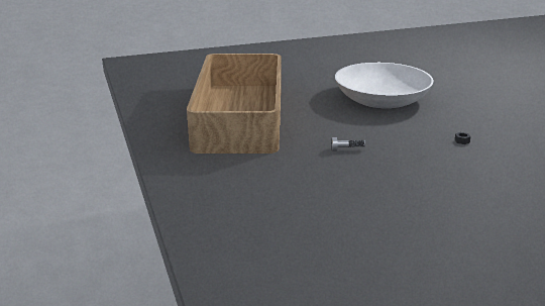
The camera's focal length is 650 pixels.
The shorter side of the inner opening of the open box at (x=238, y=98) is 4.5 inches.
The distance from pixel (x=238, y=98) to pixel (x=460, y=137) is 14.4 inches.
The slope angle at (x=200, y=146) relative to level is 90 degrees.
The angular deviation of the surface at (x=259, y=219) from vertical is 90 degrees.
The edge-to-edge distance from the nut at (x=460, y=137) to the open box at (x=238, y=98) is 10.0 inches.
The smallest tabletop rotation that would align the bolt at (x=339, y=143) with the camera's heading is 88 degrees.
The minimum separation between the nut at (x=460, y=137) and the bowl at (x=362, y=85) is 4.0 inches.
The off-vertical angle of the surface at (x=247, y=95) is 90 degrees.
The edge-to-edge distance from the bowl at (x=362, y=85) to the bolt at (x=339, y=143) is 4.5 inches.
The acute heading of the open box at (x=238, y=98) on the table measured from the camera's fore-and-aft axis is 2 degrees.
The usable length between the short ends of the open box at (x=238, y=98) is 9.9 inches.
